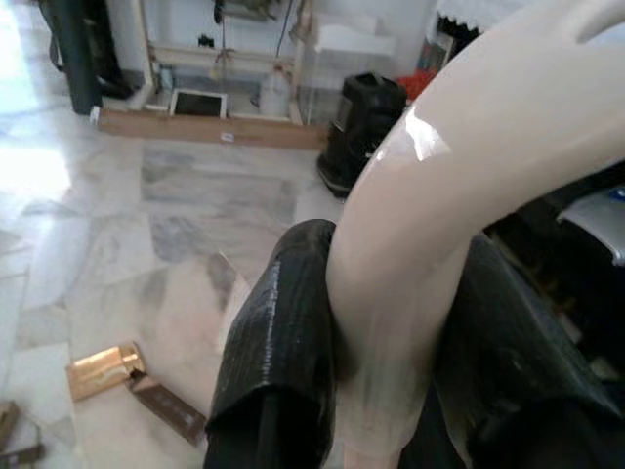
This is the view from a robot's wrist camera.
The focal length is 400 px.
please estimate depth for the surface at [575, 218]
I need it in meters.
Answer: 0.704 m
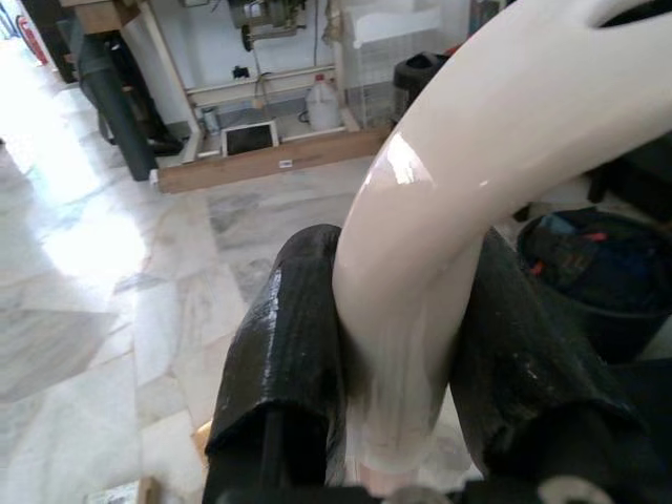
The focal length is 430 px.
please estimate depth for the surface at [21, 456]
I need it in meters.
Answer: 0.908 m
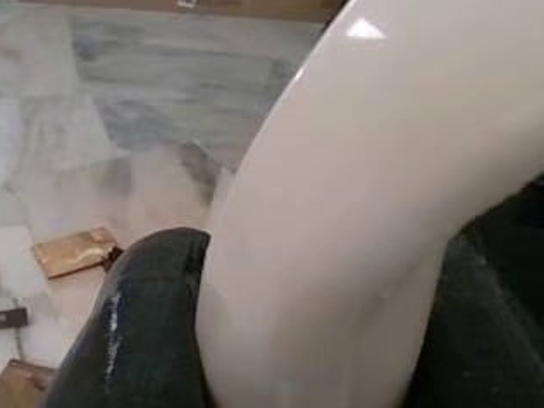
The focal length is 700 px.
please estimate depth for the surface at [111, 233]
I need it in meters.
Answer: 1.246 m
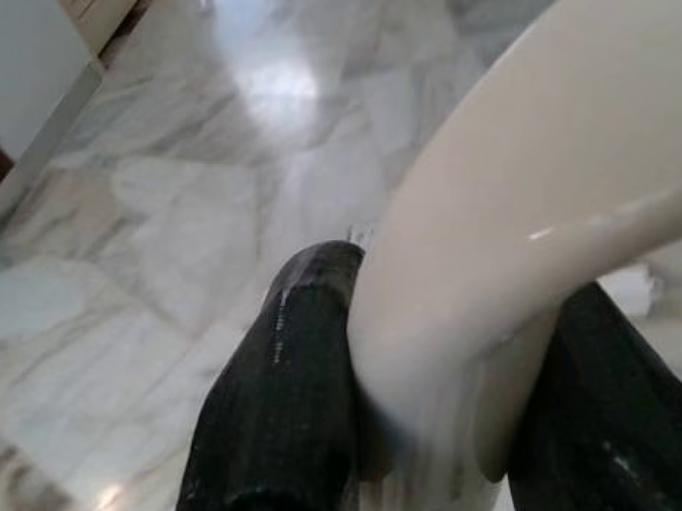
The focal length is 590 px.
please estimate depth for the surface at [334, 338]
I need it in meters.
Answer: 0.067 m
